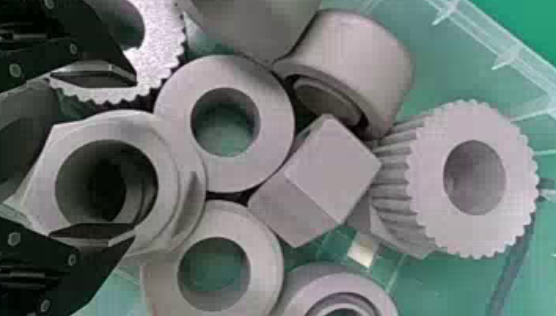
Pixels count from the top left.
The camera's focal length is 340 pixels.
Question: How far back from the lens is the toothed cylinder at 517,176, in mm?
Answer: About 230 millimeters

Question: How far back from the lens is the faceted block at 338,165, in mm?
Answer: About 217 millimeters

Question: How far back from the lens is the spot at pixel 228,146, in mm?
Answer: About 295 millimeters

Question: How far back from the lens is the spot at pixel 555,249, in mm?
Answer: About 208 millimeters

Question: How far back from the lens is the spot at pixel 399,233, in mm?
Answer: About 249 millimeters

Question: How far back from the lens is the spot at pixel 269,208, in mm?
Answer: About 231 millimeters

